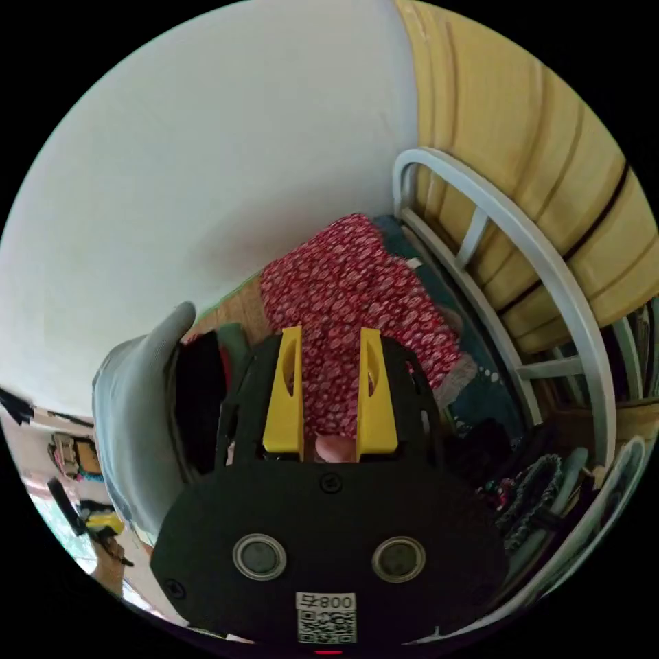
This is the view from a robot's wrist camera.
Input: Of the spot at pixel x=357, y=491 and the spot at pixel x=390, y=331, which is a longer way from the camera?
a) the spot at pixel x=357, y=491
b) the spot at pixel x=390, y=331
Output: b) the spot at pixel x=390, y=331
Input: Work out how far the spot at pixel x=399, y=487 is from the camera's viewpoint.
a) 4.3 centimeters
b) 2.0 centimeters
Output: a) 4.3 centimeters
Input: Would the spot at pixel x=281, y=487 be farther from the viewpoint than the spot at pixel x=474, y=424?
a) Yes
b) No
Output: b) No
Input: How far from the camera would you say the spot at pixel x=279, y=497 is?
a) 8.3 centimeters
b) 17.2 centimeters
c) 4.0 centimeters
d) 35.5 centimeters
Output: c) 4.0 centimeters
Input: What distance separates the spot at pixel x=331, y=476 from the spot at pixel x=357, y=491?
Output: 0.9 centimeters.
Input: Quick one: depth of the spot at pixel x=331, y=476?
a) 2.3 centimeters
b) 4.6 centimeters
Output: b) 4.6 centimeters
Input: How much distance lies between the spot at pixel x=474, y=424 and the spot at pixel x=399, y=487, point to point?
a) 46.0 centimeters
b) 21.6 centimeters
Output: a) 46.0 centimeters
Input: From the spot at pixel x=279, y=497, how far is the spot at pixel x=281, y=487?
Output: 0.3 centimeters.
